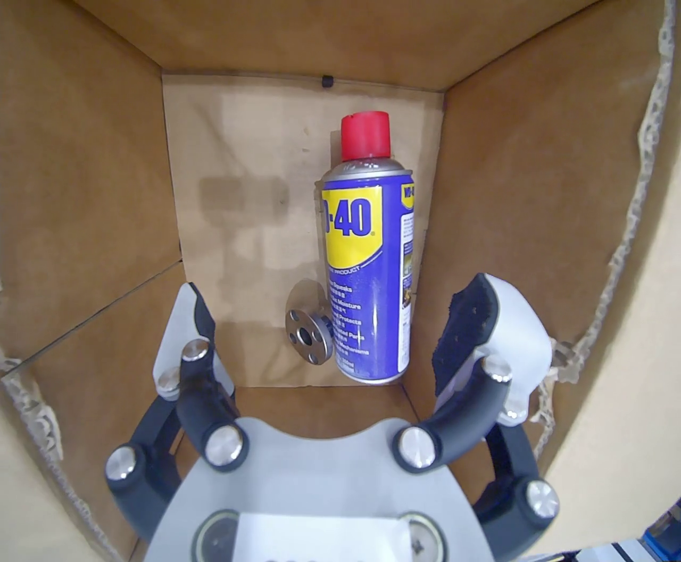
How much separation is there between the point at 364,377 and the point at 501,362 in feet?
0.47

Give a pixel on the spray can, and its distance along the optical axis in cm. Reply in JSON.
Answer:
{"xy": [366, 265], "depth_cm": 16.9}

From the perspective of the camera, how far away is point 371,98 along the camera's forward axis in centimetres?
19.0

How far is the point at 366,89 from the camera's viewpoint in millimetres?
187

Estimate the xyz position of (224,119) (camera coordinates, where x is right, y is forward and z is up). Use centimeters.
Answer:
(-8.2, 18.6, 11.7)

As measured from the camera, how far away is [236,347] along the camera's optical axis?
0.25m

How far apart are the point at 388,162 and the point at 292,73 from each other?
10.0 centimetres

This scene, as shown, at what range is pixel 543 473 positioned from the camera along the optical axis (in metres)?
0.12

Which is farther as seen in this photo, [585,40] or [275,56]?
[275,56]

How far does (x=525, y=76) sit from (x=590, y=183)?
0.232ft

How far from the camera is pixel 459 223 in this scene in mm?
186

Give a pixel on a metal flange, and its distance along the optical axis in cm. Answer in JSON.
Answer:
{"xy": [309, 337], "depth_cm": 23.5}

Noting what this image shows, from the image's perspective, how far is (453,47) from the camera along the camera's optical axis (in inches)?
5.13

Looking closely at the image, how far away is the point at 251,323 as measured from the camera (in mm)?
246

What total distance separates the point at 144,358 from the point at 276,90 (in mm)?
212

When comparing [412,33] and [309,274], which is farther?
[309,274]

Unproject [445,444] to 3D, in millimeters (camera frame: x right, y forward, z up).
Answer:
(25, 55, -38)

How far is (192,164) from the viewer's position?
0.20 meters

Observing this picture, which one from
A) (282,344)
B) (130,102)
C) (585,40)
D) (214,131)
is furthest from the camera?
(282,344)
